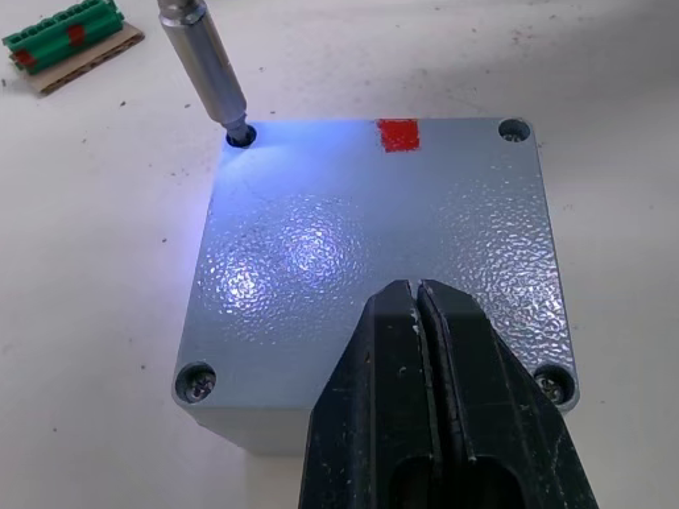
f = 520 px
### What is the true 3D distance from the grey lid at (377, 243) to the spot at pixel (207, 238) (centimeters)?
3.7 cm.

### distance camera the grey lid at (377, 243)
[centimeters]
11.0 cm.

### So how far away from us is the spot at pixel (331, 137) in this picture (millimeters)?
127 mm.

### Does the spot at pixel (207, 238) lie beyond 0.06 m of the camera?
Yep.

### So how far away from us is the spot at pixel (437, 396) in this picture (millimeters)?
68 mm.

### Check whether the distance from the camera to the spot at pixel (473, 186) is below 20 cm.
Yep.

